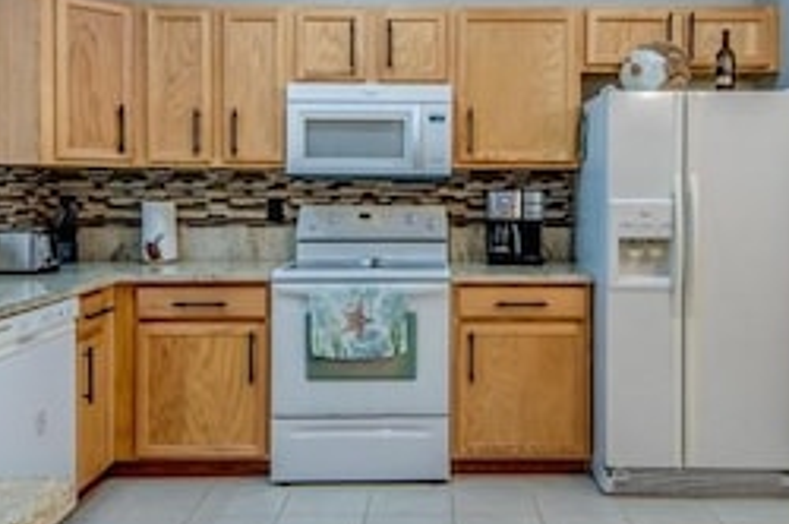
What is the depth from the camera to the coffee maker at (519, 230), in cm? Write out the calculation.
Edge pixels: (515, 186), (515, 265)
Actual size across the view ~ 38.5 cm
Apparent size = 265 - 186 = 79 px
Focal length ~ 870 px
Depth = focal length * actual size / apparent size = 870 * 38.5 / 79 = 424.0 cm
